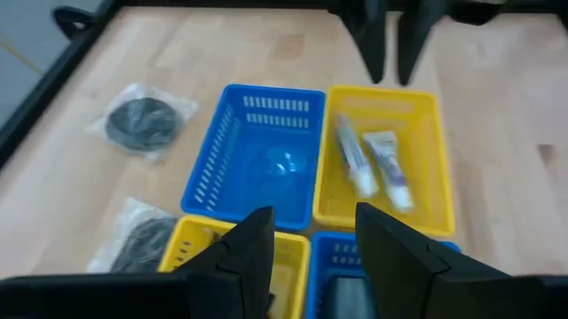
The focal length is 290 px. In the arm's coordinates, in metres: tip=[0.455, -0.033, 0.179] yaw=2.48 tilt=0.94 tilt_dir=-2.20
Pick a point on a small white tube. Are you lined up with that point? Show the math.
Small white tube: at (382, 141)
Where the gripper would land if it went straight down: (307, 280)
Offset right in the picture ~ 0.089 m
Offset up in the picture ~ 0.151 m
Picture right, in the arm's axes = (cos(yaw), sin(yaw)) = (cos(2.48), sin(2.48)) = (-0.789, 0.614)
Picture up, in the arm's axes = (-sin(yaw), cos(yaw)) = (-0.614, -0.789)
Move = offset right * picture right + offset up * picture up = 0.089 * (-0.789, 0.614) + 0.151 * (-0.614, -0.789) = (-0.163, -0.064) m
New position = tip + move = (0.455, -0.033) + (-0.163, -0.064) = (0.292, -0.097) m
Length of the move = sqrt((-0.163)**2 + (-0.064)**2) = 0.175 m
Lined up (within 0.02 m)? 0.175 >= 0.02, so no
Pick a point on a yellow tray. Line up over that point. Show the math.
Yellow tray: at (401, 111)
Where the gripper would land if it went straight down: (307, 280)
Offset right in the picture ~ 0.109 m
Offset up in the picture ~ 0.175 m
Picture right, in the arm's axes = (cos(yaw), sin(yaw)) = (cos(2.48), sin(2.48)) = (-0.789, 0.614)
Picture up, in the arm's axes = (-sin(yaw), cos(yaw)) = (-0.614, -0.789)
Move = offset right * picture right + offset up * picture up = 0.109 * (-0.789, 0.614) + 0.175 * (-0.614, -0.789) = (-0.193, -0.071) m
New position = tip + move = (0.455, -0.033) + (-0.193, -0.071) = (0.262, -0.104) m
Length of the move = sqrt((-0.193)**2 + (-0.071)**2) = 0.206 m
Lined up before the move (within 0.02 m)? 0.206 >= 0.02, so no
